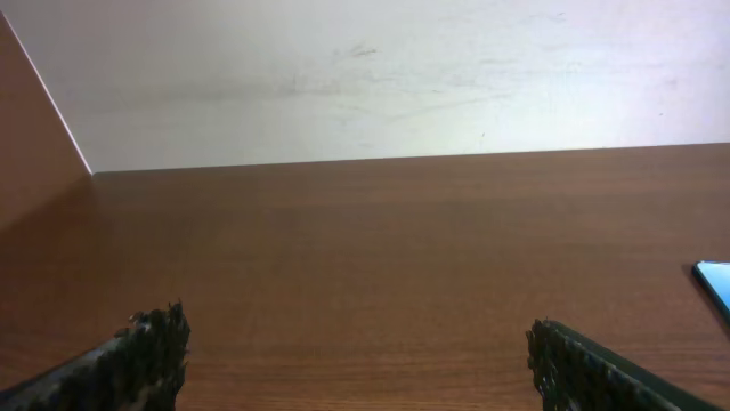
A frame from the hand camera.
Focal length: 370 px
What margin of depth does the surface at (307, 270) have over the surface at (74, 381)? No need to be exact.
33 centimeters.
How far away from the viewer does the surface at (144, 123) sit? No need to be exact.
63 centimeters.
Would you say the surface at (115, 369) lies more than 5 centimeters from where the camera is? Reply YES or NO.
YES.
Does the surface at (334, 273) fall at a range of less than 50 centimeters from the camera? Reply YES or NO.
YES.
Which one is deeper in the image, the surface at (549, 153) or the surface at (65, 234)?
The surface at (549, 153).
